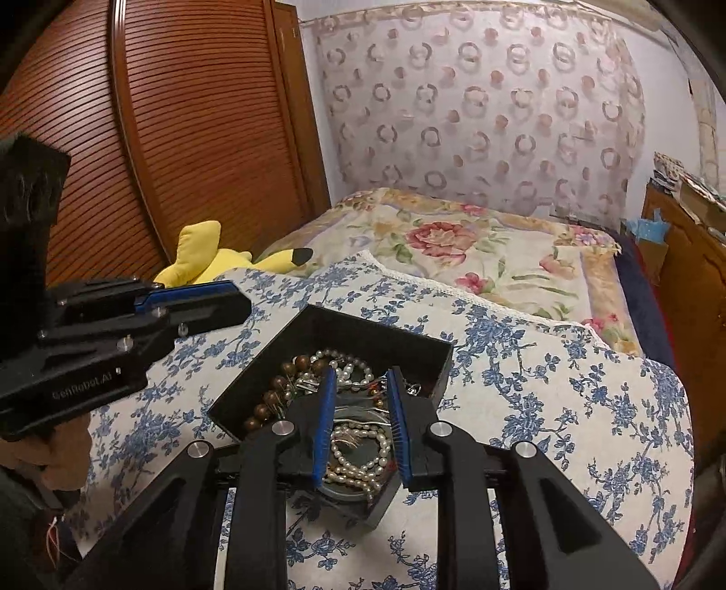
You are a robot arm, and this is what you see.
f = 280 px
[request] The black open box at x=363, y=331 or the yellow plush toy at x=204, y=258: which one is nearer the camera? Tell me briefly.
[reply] That would be the black open box.
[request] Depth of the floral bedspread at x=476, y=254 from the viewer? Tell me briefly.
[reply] I'd estimate 887mm.
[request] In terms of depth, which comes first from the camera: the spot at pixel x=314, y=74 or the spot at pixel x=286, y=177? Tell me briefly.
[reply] The spot at pixel x=286, y=177 is the nearer one.
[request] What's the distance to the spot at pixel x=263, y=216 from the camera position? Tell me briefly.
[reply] Roughly 1067mm.
